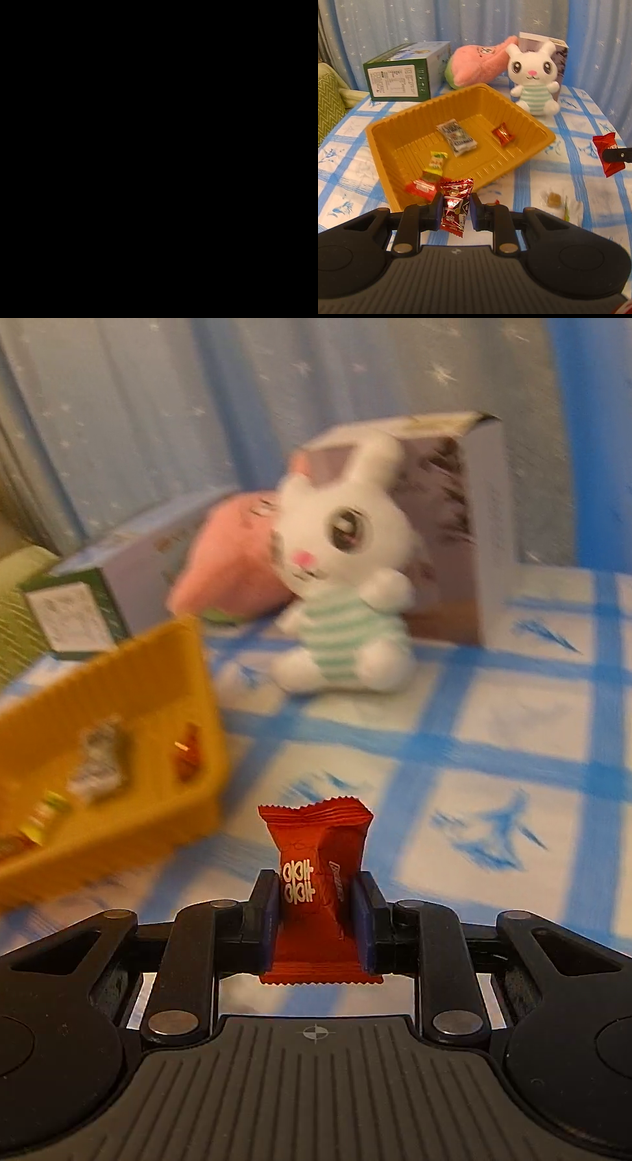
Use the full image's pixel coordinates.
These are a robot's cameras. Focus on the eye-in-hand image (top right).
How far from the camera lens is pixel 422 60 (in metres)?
0.383

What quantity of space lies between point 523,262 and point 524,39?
0.480 metres

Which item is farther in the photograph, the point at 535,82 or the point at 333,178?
the point at 535,82

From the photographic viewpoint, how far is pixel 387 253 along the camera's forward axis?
0.054m

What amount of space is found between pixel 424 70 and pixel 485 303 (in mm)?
464

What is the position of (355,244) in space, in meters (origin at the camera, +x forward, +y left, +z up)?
(0.052, 0.045, -0.035)

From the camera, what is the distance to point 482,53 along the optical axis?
17.91 inches

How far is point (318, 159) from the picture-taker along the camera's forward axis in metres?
0.304

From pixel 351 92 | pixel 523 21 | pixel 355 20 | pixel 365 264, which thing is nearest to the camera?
pixel 365 264

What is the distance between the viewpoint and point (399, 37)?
0.689m

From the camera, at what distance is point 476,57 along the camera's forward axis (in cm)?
44.9

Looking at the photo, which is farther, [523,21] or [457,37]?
[457,37]

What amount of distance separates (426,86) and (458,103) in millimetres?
132

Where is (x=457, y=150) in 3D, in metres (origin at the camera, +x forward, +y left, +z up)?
(0.316, 0.030, 0.012)

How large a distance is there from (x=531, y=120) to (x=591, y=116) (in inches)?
11.94

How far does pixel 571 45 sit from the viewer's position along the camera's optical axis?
522 mm

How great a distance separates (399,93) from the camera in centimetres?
45.3
